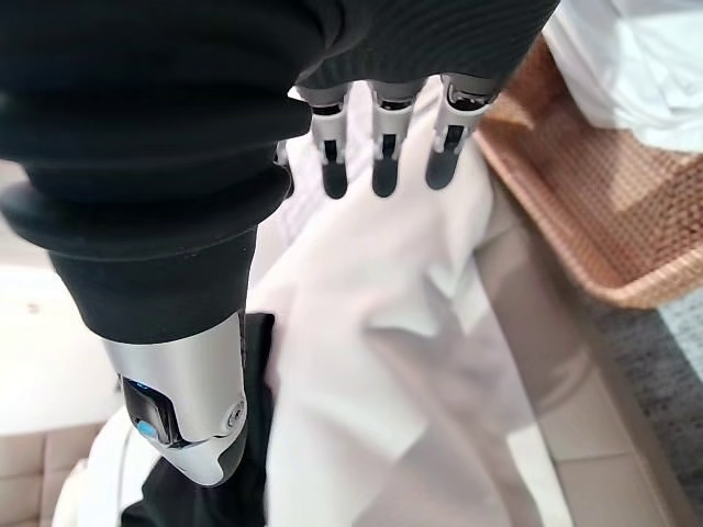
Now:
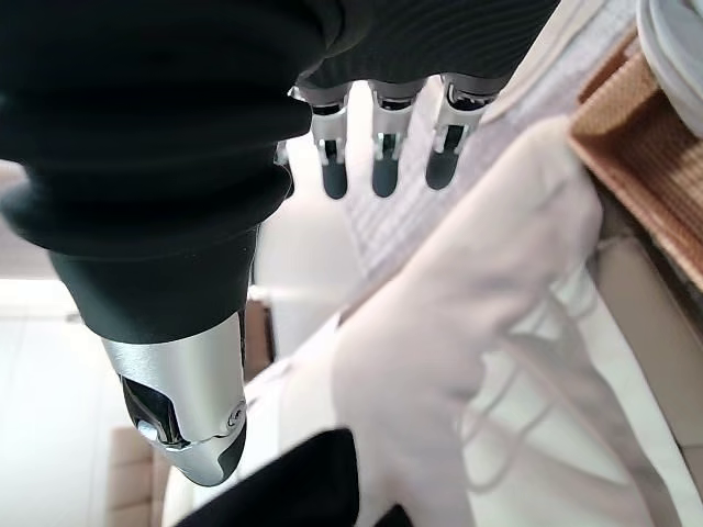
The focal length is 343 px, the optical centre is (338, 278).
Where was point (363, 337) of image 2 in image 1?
hidden
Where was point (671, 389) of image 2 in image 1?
[548, 394]
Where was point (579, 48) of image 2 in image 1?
hidden
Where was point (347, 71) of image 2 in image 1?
on the gripper
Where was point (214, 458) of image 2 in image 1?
on the gripper
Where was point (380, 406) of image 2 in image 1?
hidden
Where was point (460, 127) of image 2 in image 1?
on the gripper
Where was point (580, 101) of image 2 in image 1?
hidden
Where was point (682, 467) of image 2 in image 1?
[557, 485]
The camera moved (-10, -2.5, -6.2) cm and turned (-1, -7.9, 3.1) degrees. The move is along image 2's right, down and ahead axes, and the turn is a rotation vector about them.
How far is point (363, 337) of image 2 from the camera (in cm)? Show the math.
Same point in image 1: hidden, so can't triangulate
Depth ≈ 49.4 cm
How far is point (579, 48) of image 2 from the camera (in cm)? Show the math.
Same point in image 1: hidden, so can't triangulate
Depth ≈ 65.1 cm
